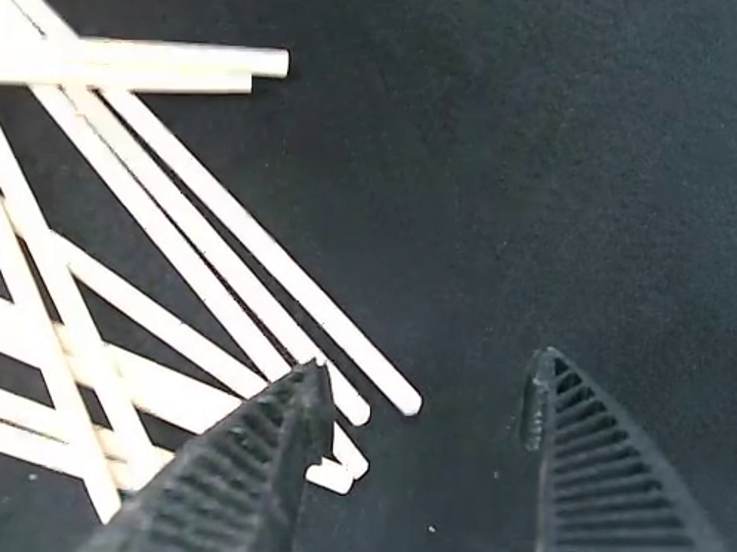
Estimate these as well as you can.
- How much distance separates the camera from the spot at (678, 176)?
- About 21.9 centimetres.
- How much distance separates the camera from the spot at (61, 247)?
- About 18.3 centimetres.
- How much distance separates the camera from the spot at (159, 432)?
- About 17.3 centimetres.
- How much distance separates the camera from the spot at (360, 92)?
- About 21.2 centimetres.
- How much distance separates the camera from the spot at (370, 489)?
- About 17.6 centimetres.
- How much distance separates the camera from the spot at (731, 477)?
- About 19.0 centimetres.
